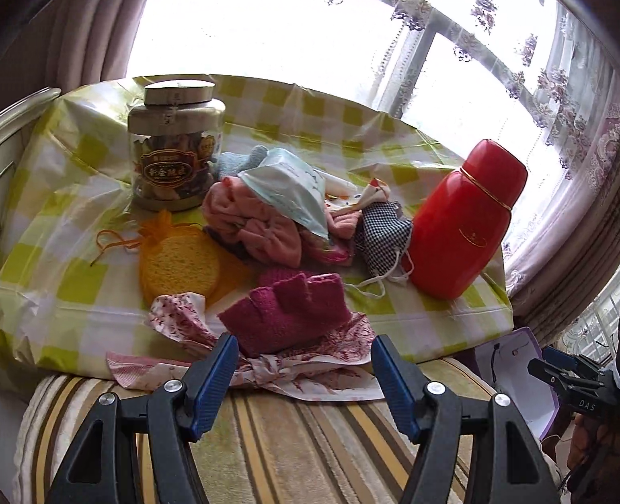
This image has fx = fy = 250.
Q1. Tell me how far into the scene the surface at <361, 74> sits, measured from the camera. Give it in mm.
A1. About 564 mm.

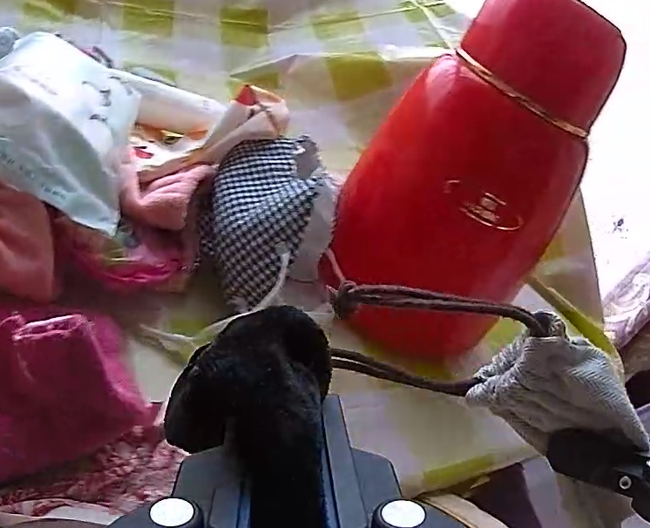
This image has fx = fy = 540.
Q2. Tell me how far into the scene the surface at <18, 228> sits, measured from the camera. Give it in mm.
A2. About 209 mm.

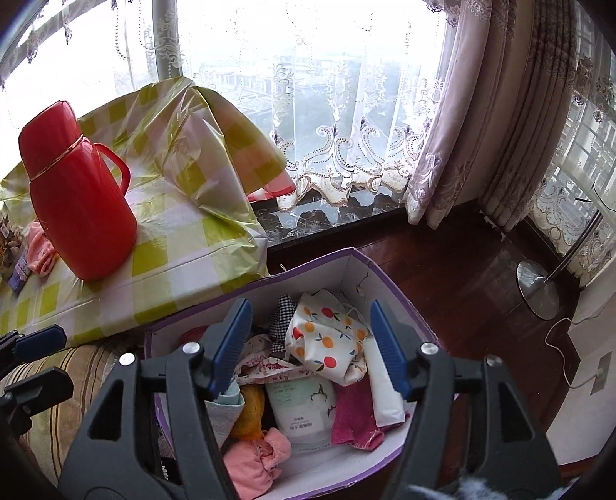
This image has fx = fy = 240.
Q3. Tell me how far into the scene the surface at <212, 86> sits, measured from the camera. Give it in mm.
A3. About 575 mm.

